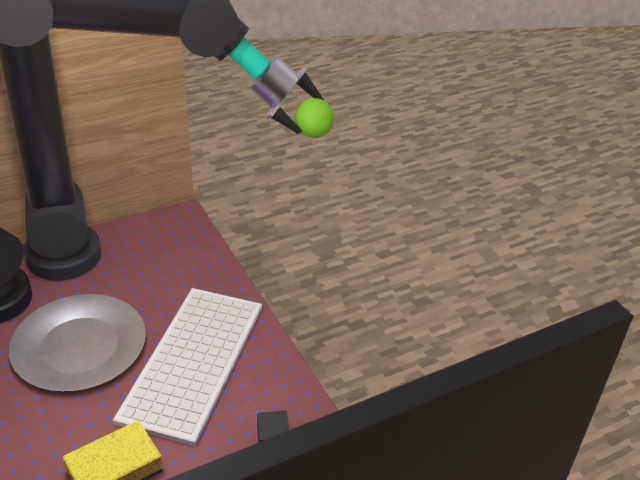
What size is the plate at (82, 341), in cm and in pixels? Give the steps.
Actual size ≈ 21.2 cm
Opposite edges: (9, 353), (145, 331)
Size in the image = √((145 − 9)² + (353 − 331)²) = 138 px
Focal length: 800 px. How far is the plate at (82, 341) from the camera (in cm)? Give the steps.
Depth = focal length × actual size ÷ size in the image = 800 × 21.2 ÷ 138 = 122.9 cm
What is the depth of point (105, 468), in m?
1.083
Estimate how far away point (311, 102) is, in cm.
141.0
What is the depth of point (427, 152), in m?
3.509
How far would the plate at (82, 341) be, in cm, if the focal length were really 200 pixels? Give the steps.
Depth = focal length × actual size ÷ size in the image = 200 × 21.2 ÷ 138 = 30.7 cm
